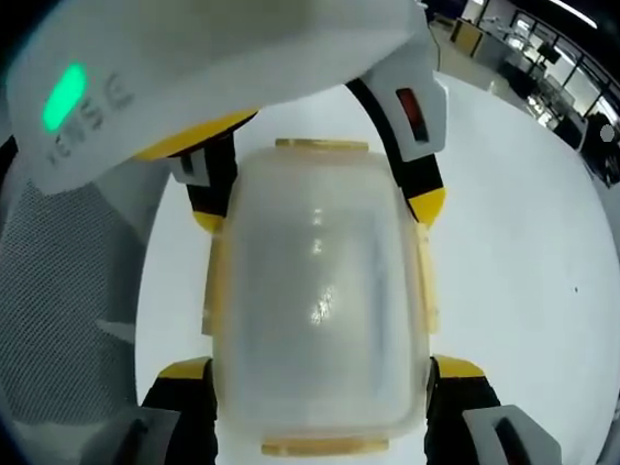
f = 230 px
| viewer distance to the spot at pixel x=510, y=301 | 0.172 m |
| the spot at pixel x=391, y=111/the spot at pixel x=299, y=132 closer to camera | The spot at pixel x=391, y=111 |
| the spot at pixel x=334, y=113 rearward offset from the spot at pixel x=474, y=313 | 0.100 m |
